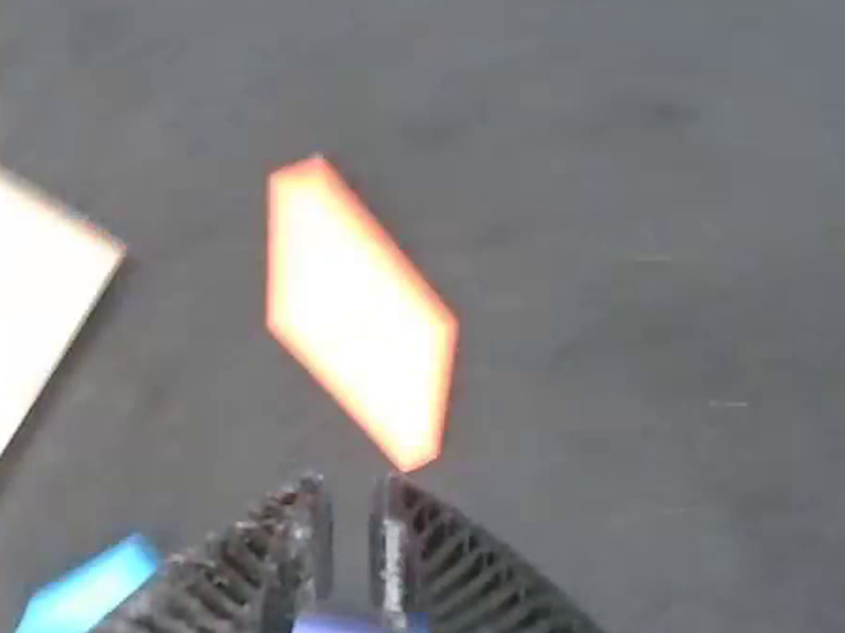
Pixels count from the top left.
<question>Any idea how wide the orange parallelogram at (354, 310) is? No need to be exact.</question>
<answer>Roughly 3 cm.</answer>
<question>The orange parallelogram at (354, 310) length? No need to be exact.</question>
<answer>I'd guess 7 cm.</answer>
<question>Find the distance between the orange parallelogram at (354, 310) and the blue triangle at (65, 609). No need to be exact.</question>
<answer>Roughly 11 cm.</answer>
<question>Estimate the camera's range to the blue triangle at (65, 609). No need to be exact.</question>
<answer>The depth is 22 cm.</answer>
